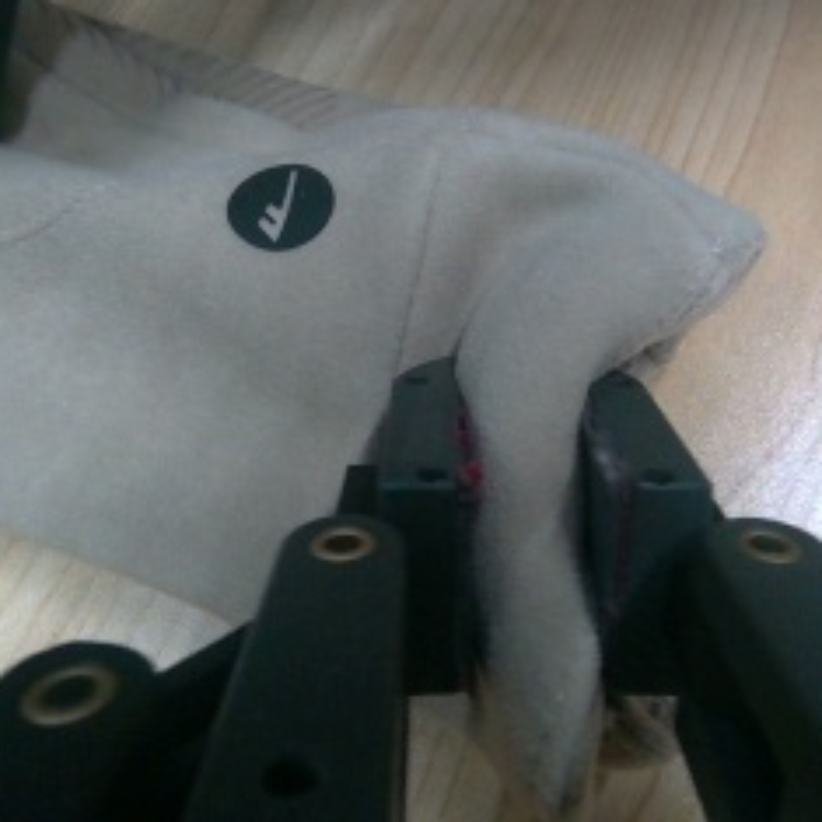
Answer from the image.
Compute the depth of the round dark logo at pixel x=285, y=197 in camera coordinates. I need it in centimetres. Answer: Somewhere near 12.2 centimetres.
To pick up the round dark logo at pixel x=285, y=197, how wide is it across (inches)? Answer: The round dark logo at pixel x=285, y=197: about 0.7 inches.
